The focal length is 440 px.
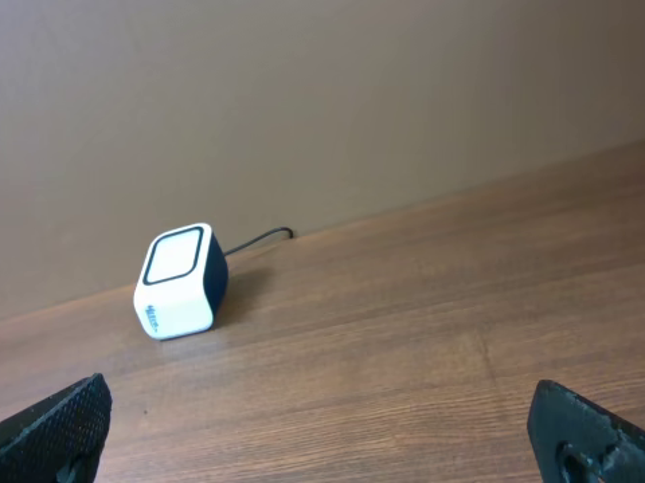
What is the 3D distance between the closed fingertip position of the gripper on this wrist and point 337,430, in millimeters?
246

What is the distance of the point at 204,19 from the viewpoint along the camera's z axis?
0.52 m

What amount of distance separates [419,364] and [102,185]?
516 mm

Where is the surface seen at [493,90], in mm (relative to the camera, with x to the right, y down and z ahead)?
(217, -191, 550)

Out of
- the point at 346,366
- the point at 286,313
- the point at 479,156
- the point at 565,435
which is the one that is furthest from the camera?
the point at 479,156

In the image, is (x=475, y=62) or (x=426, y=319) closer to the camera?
(x=426, y=319)

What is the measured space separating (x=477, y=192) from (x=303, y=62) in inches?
11.35

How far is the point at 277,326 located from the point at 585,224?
336 mm

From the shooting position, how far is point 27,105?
1.887 ft

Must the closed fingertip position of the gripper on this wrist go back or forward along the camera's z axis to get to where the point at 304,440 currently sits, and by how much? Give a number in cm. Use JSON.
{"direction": "forward", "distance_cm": 22.4}

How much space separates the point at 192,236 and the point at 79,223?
0.785 feet

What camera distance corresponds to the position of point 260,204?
633 millimetres

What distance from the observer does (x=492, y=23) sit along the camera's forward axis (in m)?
0.52

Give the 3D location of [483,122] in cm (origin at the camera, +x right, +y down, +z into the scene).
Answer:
(21.0, -15.6, 56.9)

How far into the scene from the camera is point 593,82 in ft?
1.78

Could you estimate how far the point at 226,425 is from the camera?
1.167 feet

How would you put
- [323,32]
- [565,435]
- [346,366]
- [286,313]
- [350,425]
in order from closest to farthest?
[565,435], [350,425], [346,366], [286,313], [323,32]

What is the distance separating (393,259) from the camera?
510 millimetres

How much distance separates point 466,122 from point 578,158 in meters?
0.16

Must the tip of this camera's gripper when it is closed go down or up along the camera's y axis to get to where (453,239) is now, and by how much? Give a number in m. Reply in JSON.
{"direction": "up", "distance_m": 0.037}

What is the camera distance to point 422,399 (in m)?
0.32

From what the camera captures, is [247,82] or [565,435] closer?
[565,435]

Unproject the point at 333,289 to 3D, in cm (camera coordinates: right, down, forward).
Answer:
(1.3, 5.4, 49.4)

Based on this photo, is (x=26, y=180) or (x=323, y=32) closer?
(x=323, y=32)

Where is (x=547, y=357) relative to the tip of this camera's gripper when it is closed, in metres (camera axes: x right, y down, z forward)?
(0.164, 0.050, 0.220)

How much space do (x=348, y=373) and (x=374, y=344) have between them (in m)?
0.04

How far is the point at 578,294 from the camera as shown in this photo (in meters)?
0.36
